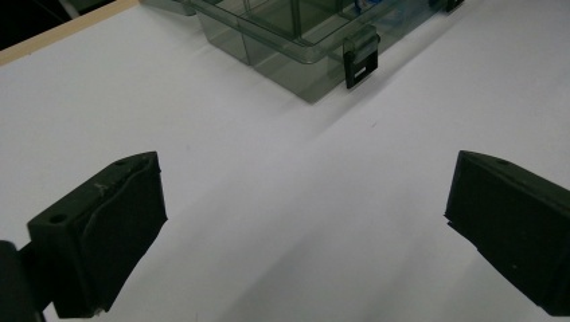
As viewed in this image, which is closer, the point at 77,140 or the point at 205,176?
the point at 205,176

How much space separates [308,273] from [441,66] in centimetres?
16.2

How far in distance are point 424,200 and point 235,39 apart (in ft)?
0.537

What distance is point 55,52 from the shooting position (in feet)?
0.902

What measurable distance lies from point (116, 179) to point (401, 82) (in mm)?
175

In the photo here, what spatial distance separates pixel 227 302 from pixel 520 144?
0.539ft

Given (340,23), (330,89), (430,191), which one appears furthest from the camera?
(340,23)

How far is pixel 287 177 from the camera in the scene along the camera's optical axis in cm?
15.6

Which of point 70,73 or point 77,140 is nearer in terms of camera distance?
point 77,140

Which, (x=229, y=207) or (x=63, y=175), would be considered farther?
(x=63, y=175)

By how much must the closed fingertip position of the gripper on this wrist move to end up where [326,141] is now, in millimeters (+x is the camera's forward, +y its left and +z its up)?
(56, -14, 13)

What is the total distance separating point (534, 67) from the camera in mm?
183

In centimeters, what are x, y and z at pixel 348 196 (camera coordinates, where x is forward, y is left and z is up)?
(14.5, -3.2, -1.8)

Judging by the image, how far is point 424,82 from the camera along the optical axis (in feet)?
0.614

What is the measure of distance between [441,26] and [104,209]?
0.827 feet

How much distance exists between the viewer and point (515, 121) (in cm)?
16.0

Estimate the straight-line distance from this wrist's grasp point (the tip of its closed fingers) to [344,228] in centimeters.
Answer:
4.2

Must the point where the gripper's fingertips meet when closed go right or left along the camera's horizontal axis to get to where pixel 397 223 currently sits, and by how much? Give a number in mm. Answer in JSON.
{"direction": "right", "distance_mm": 42}

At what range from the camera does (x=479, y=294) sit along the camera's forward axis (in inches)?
4.42

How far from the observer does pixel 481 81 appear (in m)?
0.181

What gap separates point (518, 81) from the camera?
0.177 meters

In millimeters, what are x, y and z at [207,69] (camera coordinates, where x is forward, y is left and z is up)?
(227, 60, 72)

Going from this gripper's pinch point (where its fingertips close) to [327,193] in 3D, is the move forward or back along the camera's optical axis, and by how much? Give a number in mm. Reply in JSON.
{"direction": "forward", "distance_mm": 36}

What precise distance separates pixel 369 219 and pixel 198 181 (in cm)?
9.3

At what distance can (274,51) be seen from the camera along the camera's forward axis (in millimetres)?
181

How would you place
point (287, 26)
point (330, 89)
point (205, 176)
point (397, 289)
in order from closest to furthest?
1. point (397, 289)
2. point (205, 176)
3. point (330, 89)
4. point (287, 26)

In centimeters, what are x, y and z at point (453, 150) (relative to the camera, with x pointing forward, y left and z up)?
(15.3, -8.9, 0.5)
